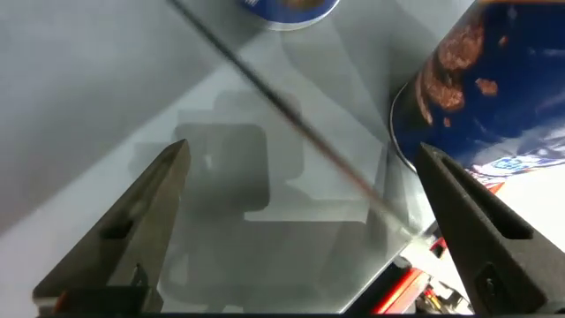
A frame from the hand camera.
Input: How far back from the lens is the surface at (x=175, y=240)?
Output: 5 inches.
Input: What's the difference between how far the surface at (x=366, y=124) is and how far the surface at (x=433, y=135) is from the camera?
Output: 1 inch.
Input: Measure the straight-line distance from the surface at (x=295, y=173) to the surface at (x=366, y=124).
Output: 2 inches.
Input: Give me the range from the camera to the surface at (x=108, y=193).
Output: 5 inches.
Input: How much distance separates the camera from the surface at (x=44, y=198)?
Output: 5 inches.
